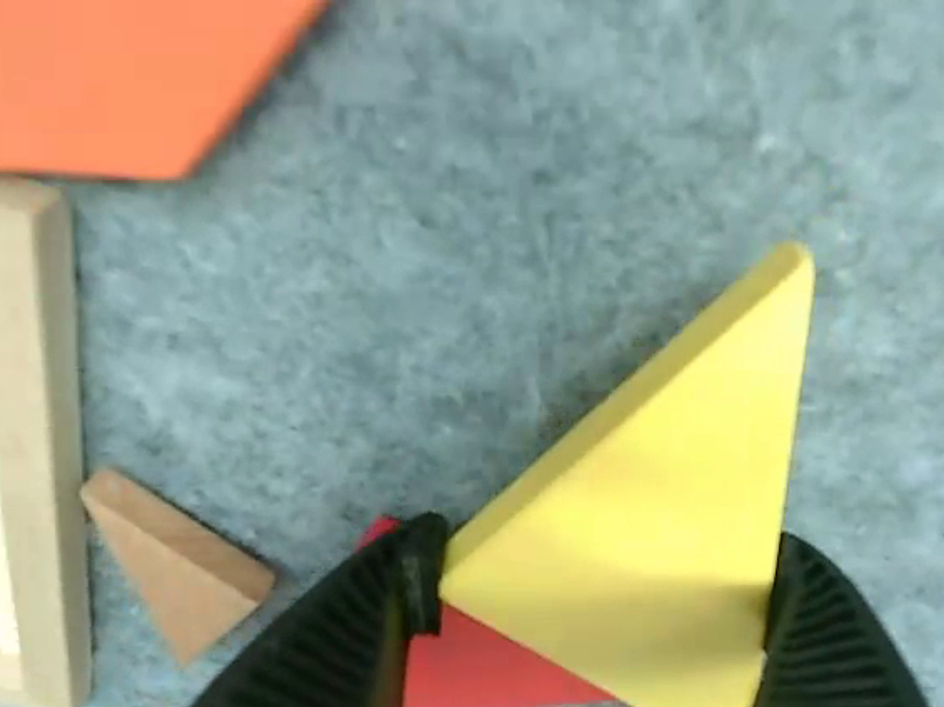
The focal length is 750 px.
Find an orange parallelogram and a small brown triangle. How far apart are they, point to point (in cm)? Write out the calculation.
Orange parallelogram: at (127, 75), depth ≈ 8.3 cm
Small brown triangle: at (177, 576), depth ≈ 13.2 cm
Offset across the image ≈ 6.9 cm
Depth offset = 13.2 − 8.3 = 4.9 cm
Total distance = √(offset across the image² + depth offset²) = √(6.9² + 4.9²) = 8.5 cm
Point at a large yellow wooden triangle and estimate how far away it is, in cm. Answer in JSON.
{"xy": [676, 469], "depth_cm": 10.0}
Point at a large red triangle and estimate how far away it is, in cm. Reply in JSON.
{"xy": [477, 672], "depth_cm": 14.3}
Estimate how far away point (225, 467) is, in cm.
12.9
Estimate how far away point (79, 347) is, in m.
0.117
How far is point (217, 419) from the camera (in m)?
0.123
